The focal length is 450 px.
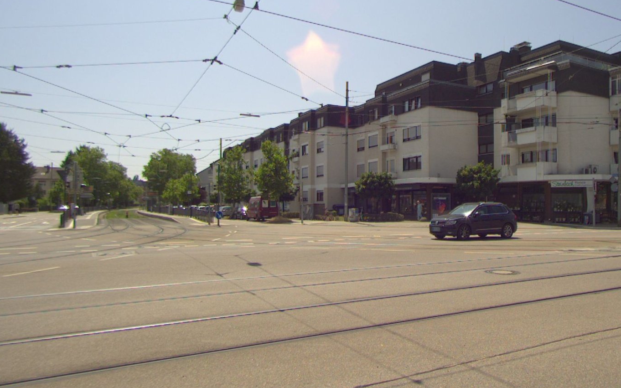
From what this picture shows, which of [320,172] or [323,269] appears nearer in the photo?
[323,269]

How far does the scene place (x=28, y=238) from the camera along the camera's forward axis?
1918cm

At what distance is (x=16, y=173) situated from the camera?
3282 inches

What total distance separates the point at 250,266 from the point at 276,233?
1027cm

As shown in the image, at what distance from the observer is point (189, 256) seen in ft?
39.3

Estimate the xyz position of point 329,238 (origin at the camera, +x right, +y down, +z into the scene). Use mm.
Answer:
(793, 1692, 17774)

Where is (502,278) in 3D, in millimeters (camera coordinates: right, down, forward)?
(3677, 1559, 8266)

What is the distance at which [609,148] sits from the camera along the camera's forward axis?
117 ft

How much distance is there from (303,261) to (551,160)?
99.8ft

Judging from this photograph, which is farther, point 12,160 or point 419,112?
point 12,160

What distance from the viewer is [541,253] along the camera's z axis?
11.9 m

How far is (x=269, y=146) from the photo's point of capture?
4333 cm

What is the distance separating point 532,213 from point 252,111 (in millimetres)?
24460

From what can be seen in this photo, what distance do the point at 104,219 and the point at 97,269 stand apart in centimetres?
3244

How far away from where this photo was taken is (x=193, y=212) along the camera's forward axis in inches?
1827

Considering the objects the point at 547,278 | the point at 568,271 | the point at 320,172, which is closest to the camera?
the point at 547,278

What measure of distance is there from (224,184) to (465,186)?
31199 millimetres

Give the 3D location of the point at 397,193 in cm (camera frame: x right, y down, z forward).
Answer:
(878, -6, 4449)

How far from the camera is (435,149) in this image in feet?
133

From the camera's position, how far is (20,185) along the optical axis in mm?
83540

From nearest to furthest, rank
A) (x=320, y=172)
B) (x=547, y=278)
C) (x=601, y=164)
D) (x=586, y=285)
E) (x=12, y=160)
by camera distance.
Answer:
1. (x=586, y=285)
2. (x=547, y=278)
3. (x=601, y=164)
4. (x=320, y=172)
5. (x=12, y=160)

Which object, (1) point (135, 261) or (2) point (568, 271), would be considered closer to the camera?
(2) point (568, 271)

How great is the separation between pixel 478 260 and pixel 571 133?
28.6 metres
